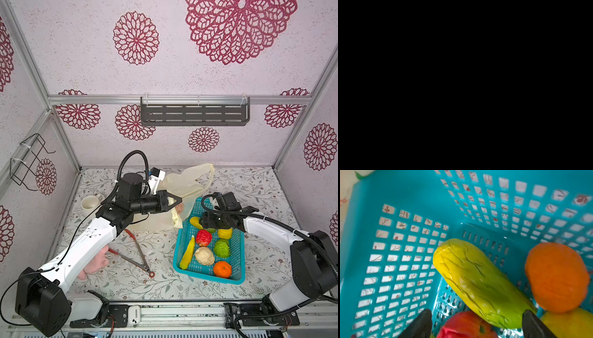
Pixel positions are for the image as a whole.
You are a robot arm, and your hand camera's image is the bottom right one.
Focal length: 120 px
Query: The gripper tips — how far from the yellow-green fruit at [480, 284]? A rough figure will do. Say it as you would aloud.
Result: three centimetres
Query: Would the tool's pointing direction hit within 1.7 centimetres of the red ball at [466, 336]? (Y/N)
Result: N
